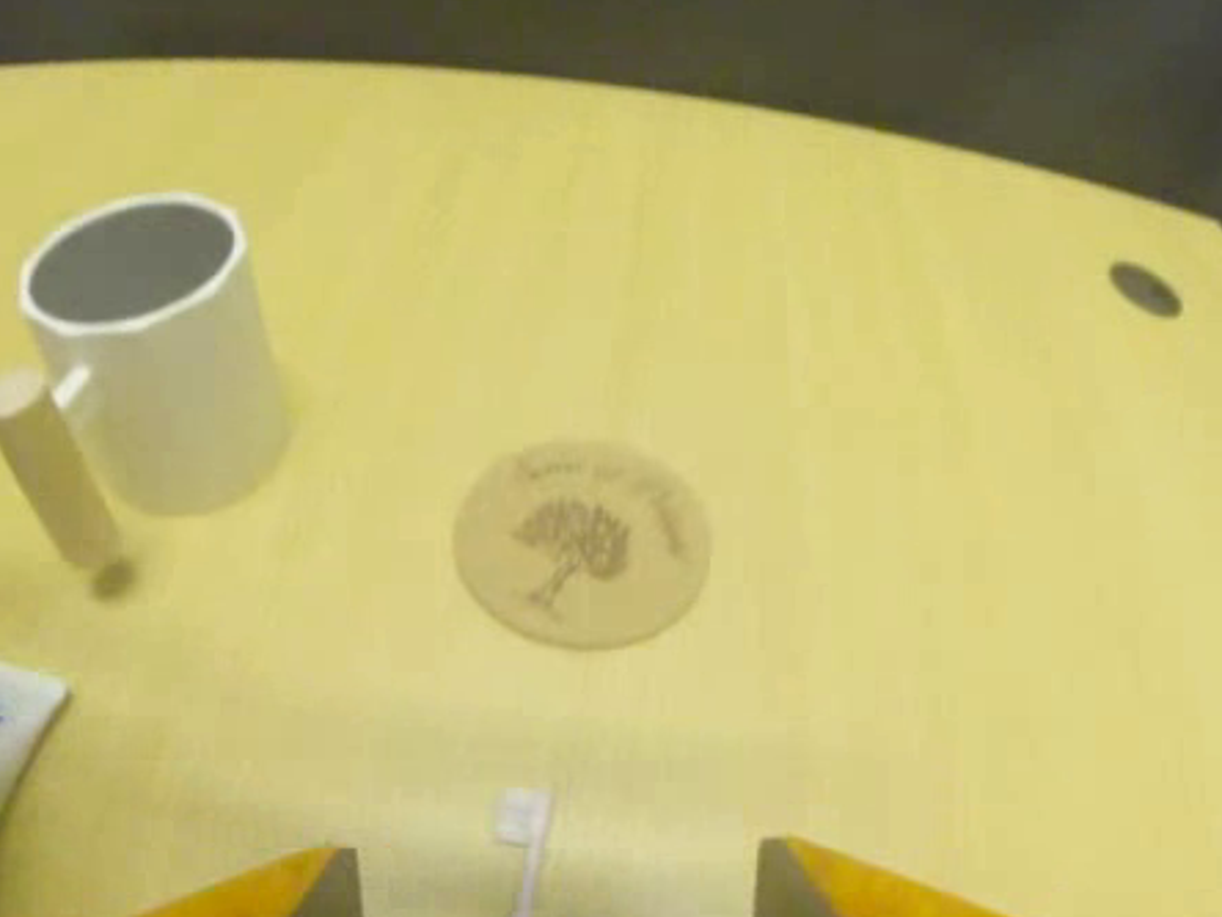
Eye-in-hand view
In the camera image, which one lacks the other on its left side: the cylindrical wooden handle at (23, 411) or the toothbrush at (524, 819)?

the cylindrical wooden handle

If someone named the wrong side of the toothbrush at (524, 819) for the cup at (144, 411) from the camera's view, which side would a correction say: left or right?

left

